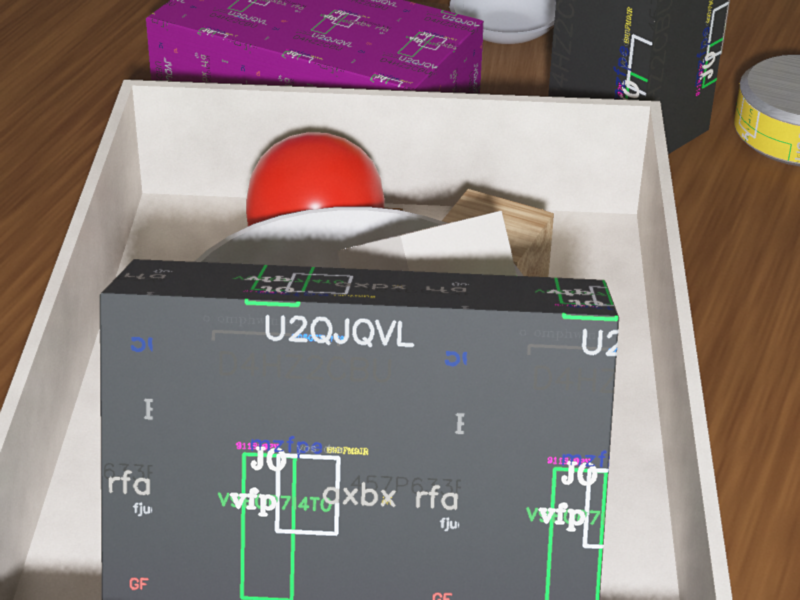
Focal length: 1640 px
What's the depth to the bowl located at 509,18? A rough figure will do. Use a full sentence. Answer: The image puts the bowl located at 509,18 at a depth of 114 centimetres.
Based on this photo, what's the distance between the spot at 424,202 and the bowl located at 509,18? A rough figure will do. Use a full sentence. Answer: The estimated distance from the bowl located at 509,18 to the spot at 424,202 is 24 centimetres.
Pick the nearer of the spot at 206,216 and the spot at 517,16. Use a full sentence. Answer: Between the spot at 517,16 and the spot at 206,216, the nearer to the camera turns out to be the spot at 206,216.
So how far away from us is the spot at 309,163 in this picture? A rough figure will do. Tell me briefly. Answer: The spot at 309,163 is at a depth of 85 centimetres.
I'd like to know how much farther the spot at 516,11 is than the spot at 424,202 from where the camera is. A rough figure will do. Use a full sentence. Answer: The depth gap between the spot at 424,202 and the farther spot at 516,11 is 19 centimetres.
